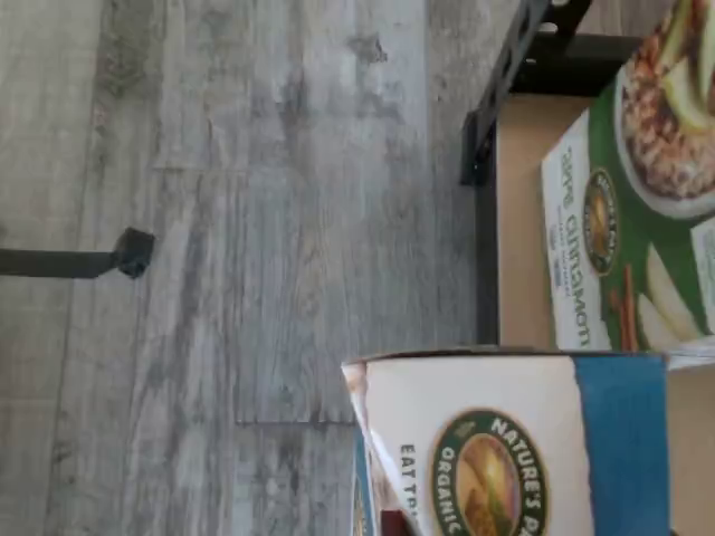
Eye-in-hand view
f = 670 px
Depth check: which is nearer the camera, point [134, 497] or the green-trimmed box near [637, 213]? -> green-trimmed box near [637, 213]
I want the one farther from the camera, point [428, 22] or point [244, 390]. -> point [428, 22]
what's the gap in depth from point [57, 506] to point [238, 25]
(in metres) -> 0.085
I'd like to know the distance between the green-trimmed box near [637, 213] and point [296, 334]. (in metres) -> 0.249
